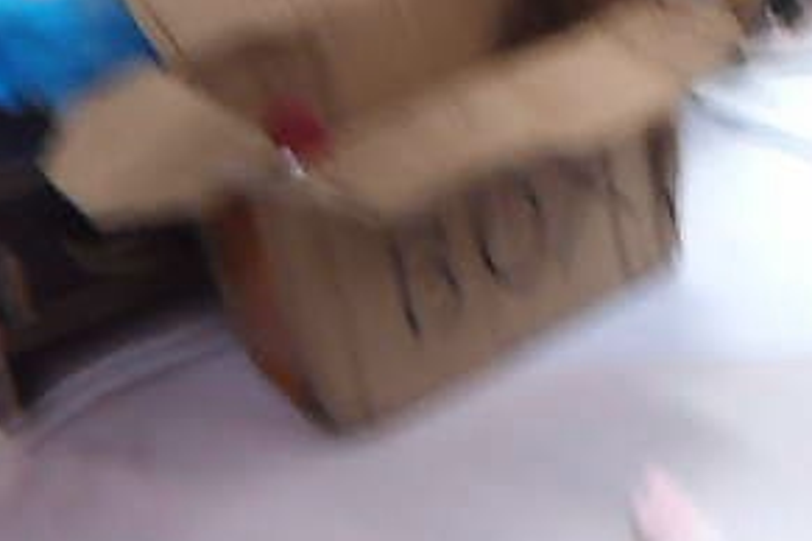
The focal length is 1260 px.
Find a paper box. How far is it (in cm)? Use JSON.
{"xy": [475, 90], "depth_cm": 45.9}
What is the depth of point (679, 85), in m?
0.478
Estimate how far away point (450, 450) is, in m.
0.491
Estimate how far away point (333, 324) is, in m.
0.474
